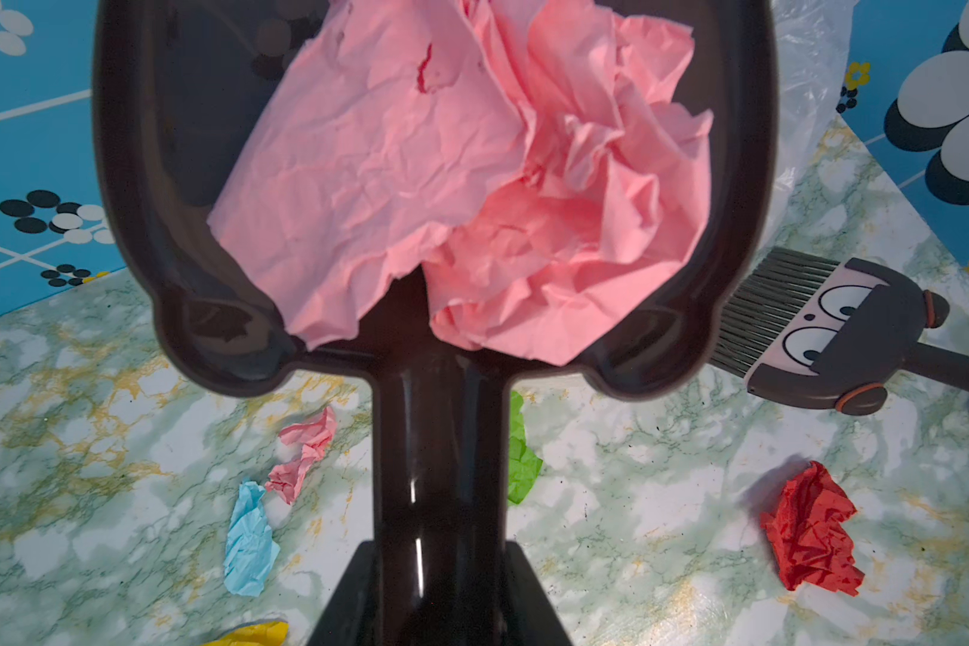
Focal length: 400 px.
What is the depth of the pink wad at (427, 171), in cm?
7.3
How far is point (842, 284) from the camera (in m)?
0.320
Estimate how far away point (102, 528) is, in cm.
37.7
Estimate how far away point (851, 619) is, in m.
0.379
